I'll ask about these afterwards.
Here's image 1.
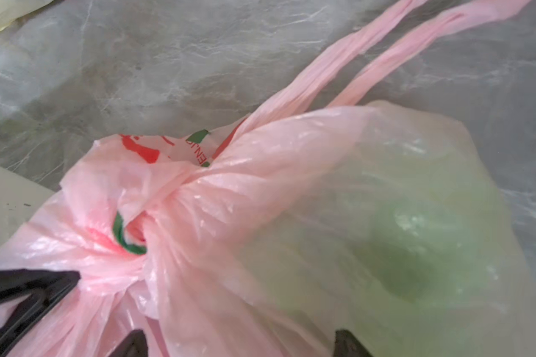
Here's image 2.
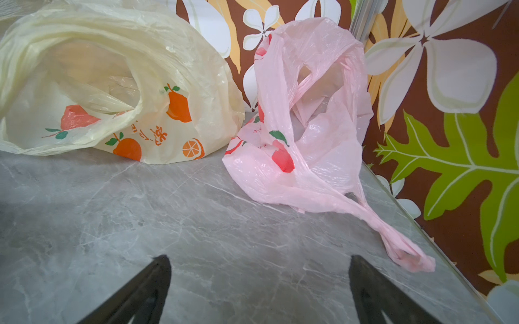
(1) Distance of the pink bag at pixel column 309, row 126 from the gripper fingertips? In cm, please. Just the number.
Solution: 26
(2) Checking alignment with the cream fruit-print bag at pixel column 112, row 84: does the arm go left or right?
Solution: left
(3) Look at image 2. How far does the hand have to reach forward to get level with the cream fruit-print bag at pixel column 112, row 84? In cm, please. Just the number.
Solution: 33
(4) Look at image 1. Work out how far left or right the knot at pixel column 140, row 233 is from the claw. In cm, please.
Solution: left: 4
